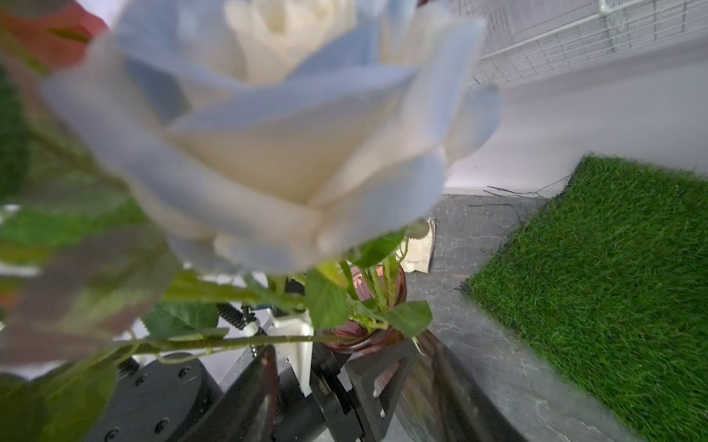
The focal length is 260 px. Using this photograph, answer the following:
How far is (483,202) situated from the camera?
0.539 meters

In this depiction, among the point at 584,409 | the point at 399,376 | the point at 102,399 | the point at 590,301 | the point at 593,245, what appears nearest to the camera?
the point at 102,399

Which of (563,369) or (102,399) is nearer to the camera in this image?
(102,399)

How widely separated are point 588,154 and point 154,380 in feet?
1.918

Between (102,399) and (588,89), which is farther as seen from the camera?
(588,89)

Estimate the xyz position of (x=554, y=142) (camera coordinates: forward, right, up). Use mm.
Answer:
(433, 333, 122)

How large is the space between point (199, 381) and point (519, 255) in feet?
1.421

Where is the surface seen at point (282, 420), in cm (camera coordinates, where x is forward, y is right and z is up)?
(19.9, -5.5, -14.3)

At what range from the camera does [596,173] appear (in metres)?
0.401

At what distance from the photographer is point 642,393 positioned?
258 mm

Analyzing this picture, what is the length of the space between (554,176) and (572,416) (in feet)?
1.155

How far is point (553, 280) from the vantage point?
0.359 metres

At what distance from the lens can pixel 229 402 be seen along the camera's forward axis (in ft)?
0.219

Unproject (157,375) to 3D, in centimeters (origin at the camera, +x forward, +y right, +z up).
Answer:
(15.9, -12.2, -8.9)

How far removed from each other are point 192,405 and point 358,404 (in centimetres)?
11.4

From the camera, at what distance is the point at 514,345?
34.7cm

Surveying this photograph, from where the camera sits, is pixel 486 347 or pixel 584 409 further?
pixel 486 347

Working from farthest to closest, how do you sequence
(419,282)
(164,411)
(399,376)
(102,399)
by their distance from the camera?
(419,282)
(399,376)
(164,411)
(102,399)

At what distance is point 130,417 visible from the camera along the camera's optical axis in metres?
0.143

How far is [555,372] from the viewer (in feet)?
1.009

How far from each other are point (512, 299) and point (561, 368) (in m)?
0.092

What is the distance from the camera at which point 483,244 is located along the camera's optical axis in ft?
1.554

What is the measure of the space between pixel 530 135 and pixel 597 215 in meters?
0.156
